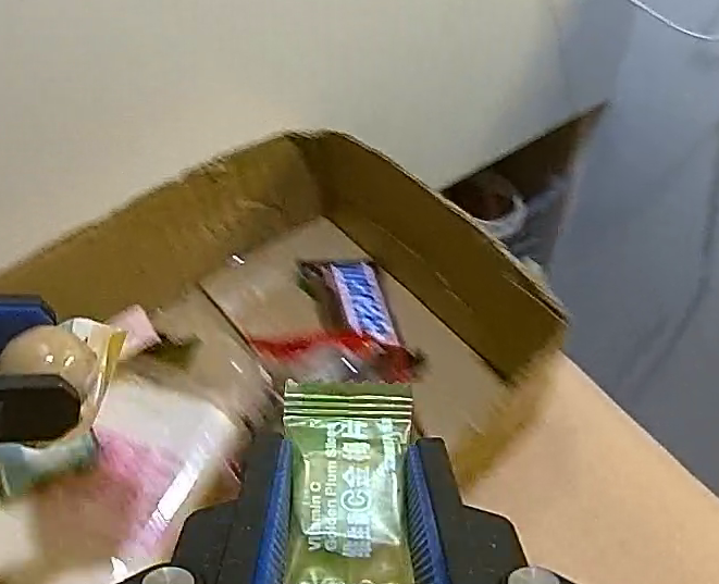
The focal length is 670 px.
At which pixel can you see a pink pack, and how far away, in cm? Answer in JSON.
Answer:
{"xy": [161, 460], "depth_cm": 22.4}

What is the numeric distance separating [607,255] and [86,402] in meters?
0.736

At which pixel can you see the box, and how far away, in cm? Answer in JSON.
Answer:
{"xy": [445, 232], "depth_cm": 28.7}

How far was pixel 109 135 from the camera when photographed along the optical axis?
13.62 inches

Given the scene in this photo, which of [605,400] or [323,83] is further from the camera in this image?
[323,83]

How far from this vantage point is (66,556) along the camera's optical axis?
0.666 ft

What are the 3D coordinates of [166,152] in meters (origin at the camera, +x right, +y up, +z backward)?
(-0.114, 0.083, -0.380)

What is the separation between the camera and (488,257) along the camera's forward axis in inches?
10.50

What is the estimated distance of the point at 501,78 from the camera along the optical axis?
0.537 m

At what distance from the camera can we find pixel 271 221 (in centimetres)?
34.0

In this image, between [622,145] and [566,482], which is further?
[622,145]

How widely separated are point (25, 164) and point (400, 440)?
28.9 centimetres

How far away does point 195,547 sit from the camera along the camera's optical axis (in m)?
0.090

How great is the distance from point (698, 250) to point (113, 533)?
65.3cm

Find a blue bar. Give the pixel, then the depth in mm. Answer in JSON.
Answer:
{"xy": [363, 296], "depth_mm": 294}

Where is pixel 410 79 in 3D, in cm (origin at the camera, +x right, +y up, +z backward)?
(3.8, 15.5, -47.3)

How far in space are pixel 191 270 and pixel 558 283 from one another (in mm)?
675

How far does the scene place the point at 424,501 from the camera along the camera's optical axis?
0.333ft

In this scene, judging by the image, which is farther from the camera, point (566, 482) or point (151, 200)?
point (151, 200)

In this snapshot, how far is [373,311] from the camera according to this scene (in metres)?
0.288

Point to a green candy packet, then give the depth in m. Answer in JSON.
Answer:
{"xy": [346, 502], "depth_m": 0.118}
